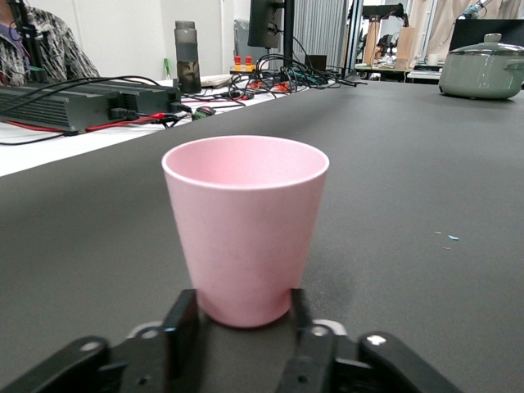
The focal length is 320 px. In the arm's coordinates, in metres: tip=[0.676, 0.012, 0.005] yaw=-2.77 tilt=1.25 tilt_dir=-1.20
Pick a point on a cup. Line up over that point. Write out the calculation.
Cup: at (246, 191)
Where the gripper would land: (244, 319)
Error right in the image ~ 0.004 m
Error up in the image ~ -0.021 m, after correcting for the viewing angle (in raw pixels, the point is above the landing spot)
Image right, in the arm's axes = (cos(yaw), sin(yaw)) = (cos(-2.77), sin(-2.77)) = (-0.932, -0.363)
Image up, in the arm's axes = (-sin(yaw), cos(yaw)) = (0.363, -0.932)
Move = error right * image right + error up * image up = 0.004 * (-0.932, -0.363) + (-0.021) * (0.363, -0.932) = (-0.011, 0.018) m
Target = tip + move = (0.676, 0.012) + (-0.011, 0.018) = (0.665, 0.030) m
Distance to move = sqrt((-0.011)**2 + 0.018**2) = 0.021 m
Lined up before moving (within 0.02 m)? 0.021 >= 0.02, so no
